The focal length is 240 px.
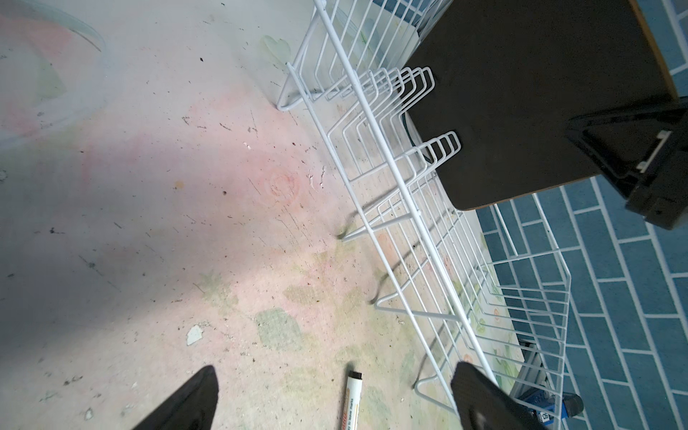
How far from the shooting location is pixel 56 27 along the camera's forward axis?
16.5cm

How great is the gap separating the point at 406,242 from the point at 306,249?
16.1cm

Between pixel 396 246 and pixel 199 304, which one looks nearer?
pixel 199 304

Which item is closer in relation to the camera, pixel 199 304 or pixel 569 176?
pixel 199 304

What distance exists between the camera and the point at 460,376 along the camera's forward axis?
8.8 cm

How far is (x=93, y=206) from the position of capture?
0.156 m

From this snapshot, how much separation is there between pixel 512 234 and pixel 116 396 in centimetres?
64.4

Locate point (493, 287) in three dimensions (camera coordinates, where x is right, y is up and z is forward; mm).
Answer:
(319, -99, 483)

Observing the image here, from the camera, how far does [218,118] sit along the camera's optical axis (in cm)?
21.7

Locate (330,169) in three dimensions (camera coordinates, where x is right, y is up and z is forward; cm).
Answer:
(-0.5, 7.1, 28.4)

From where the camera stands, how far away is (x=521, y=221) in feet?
1.652

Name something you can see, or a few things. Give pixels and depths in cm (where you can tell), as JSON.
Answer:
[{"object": "white wire dish rack", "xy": [391, 178]}, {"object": "black marker", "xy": [349, 402], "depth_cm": 22.4}]

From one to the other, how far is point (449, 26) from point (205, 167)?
1.037ft

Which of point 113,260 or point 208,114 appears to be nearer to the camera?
point 113,260

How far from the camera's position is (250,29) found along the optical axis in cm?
25.9

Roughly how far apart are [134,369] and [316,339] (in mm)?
133

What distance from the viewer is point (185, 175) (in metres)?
0.192

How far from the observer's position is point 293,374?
20.9cm
